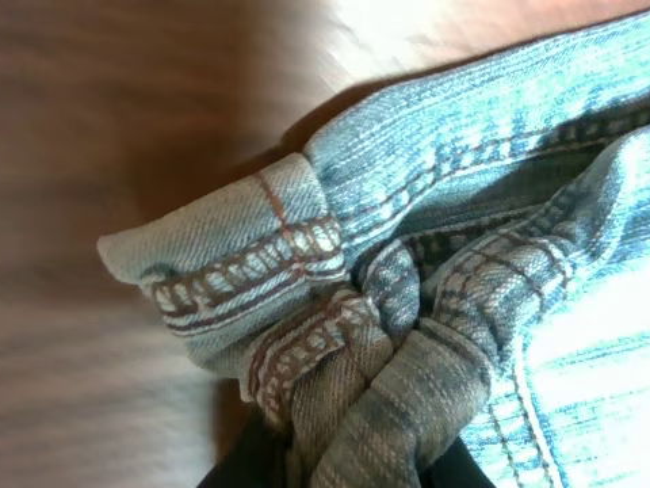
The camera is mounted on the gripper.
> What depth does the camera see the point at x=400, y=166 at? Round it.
9 cm
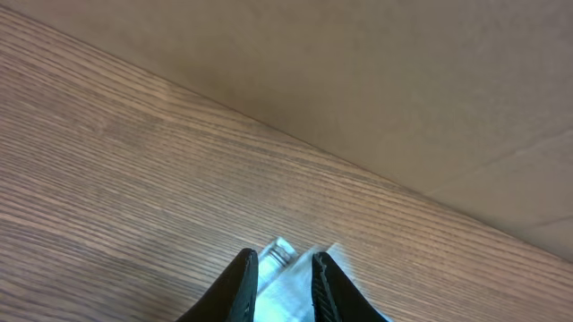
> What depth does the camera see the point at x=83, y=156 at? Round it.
23 cm
